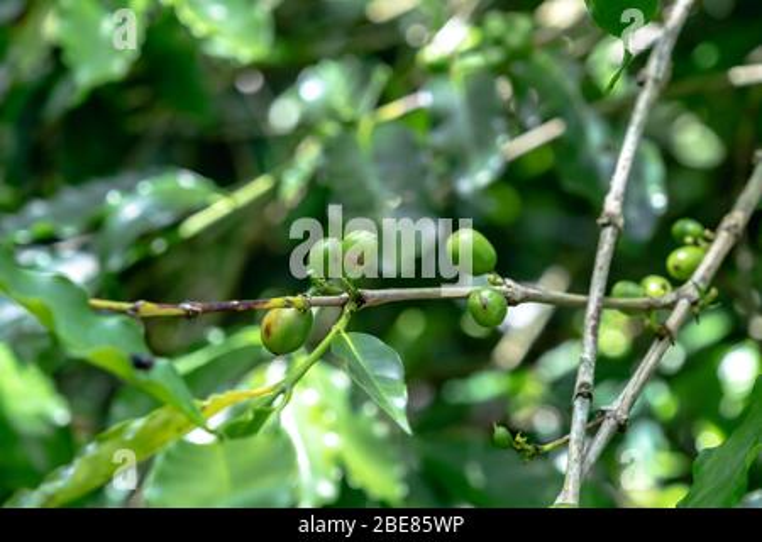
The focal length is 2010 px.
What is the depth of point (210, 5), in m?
0.797
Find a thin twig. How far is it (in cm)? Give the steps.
Position in the image: (375, 300)
Edges: (90, 305), (690, 295)
Size in pixels = sqrt((690 - 90)^2 + (305 - 295)^2) = 600 px
Real size: about 16.3 cm
Distance = focal length * real size / size in pixels = 2010 * 16.3 / 600 = 54.6 cm
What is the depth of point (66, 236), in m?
0.821
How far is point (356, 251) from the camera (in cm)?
54.5
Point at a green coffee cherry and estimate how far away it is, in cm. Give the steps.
Position in the image: (285, 329)
Edges: (263, 342), (310, 314)
Size in pixels = sqrt((310 - 263)^2 + (342 - 314)^2) = 55 px
Real size: about 1.5 cm
Distance = focal length * real size / size in pixels = 2010 * 1.5 / 55 = 54.8 cm
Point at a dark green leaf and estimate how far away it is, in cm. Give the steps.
Position in the image: (376, 373)
Edges: (346, 334), (410, 431)
Size in pixels = sqrt((410 - 346)^2 + (431 - 334)^2) = 116 px
Real size: about 3.1 cm
Distance = focal length * real size / size in pixels = 2010 * 3.1 / 116 = 53.7 cm
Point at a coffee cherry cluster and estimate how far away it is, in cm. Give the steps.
Position in the image: (320, 270)
Edges: (268, 349), (366, 232)
Size in pixels = sqrt((366 - 268)^2 + (349 - 232)^2) = 153 px
Real size: about 4.1 cm
Distance = focal length * real size / size in pixels = 2010 * 4.1 / 153 = 53.9 cm
